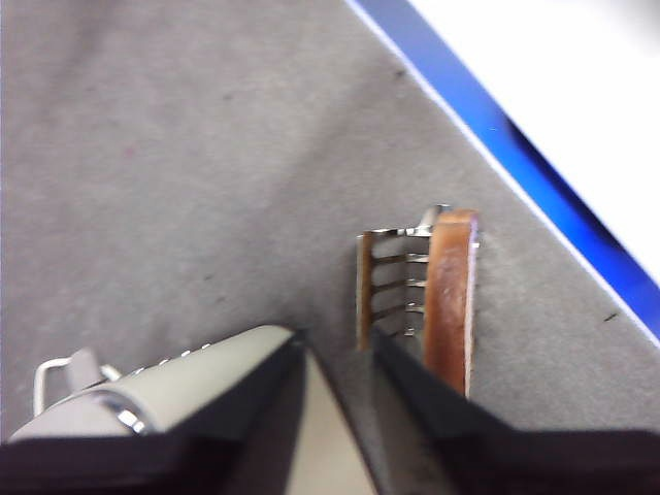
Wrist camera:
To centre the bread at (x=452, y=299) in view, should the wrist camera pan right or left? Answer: right
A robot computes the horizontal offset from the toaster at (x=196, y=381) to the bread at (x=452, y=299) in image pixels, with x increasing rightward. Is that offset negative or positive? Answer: positive
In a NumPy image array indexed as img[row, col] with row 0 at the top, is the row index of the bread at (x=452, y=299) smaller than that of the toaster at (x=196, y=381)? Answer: yes
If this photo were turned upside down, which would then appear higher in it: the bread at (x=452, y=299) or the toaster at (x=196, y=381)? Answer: the toaster
